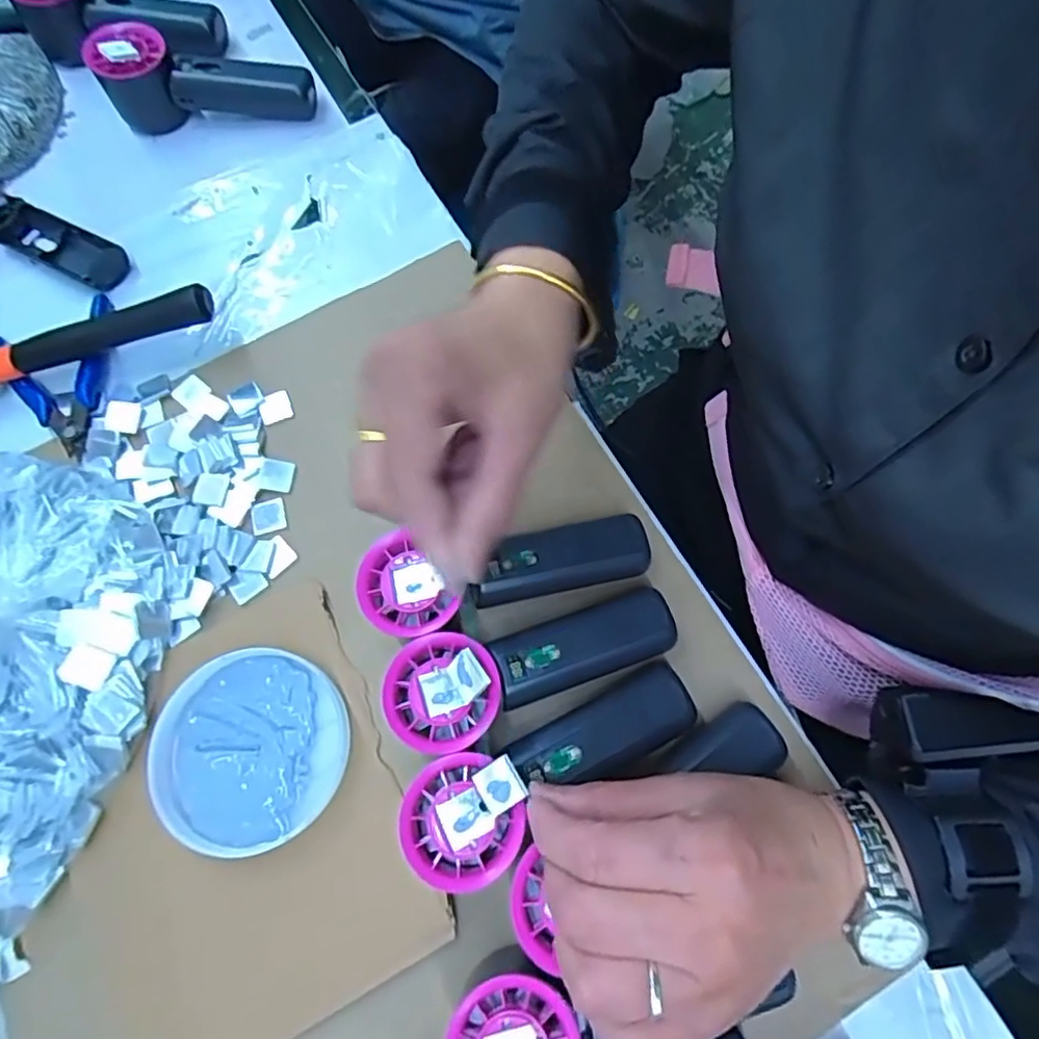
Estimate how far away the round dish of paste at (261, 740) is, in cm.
34.4
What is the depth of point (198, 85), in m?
0.471
